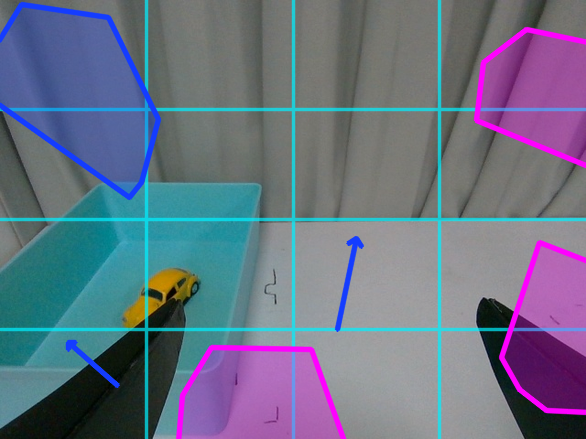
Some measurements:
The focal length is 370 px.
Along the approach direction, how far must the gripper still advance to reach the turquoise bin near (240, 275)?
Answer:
7.8 inches
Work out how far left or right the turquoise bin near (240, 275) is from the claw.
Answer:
left by 2.3 inches
